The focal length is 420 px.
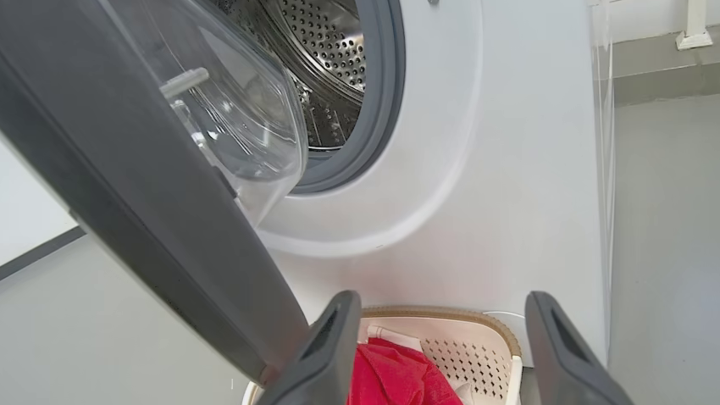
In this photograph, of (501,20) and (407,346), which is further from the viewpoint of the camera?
(407,346)

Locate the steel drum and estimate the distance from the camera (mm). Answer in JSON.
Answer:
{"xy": [314, 34], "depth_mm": 689}

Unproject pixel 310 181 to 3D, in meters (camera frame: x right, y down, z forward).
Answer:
(-0.050, -0.021, 0.446)

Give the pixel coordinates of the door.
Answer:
[100,152]

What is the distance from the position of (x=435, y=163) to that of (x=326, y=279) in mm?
230

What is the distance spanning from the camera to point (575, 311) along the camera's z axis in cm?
36.9

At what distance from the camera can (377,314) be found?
0.495 metres

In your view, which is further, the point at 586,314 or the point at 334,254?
the point at 334,254

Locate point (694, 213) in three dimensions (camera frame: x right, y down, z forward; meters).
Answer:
(0.512, 0.013, 0.565)

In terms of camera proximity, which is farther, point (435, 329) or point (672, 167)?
point (672, 167)

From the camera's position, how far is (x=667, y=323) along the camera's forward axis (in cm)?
45.0

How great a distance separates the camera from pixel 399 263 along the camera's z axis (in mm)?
440

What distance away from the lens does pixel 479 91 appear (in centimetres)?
29.4

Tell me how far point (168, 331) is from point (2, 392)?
427 mm

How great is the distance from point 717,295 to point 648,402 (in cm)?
18.1

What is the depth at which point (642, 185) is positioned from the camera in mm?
660

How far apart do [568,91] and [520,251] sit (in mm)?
152

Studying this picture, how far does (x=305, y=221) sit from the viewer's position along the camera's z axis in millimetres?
493

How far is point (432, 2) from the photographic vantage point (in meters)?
0.284
